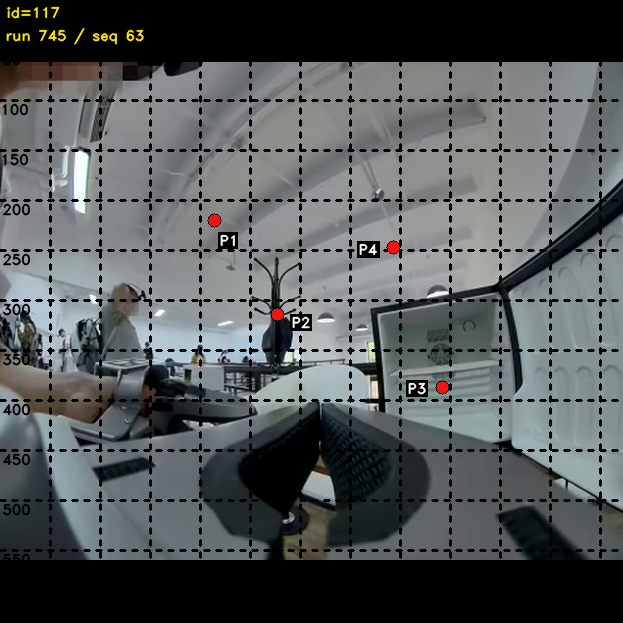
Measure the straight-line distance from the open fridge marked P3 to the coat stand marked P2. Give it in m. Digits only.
1.1
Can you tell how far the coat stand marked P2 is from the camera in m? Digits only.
1.3
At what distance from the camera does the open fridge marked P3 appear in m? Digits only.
0.7
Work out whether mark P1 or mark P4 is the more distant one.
mark P4
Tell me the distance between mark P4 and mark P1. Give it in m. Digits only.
3.7
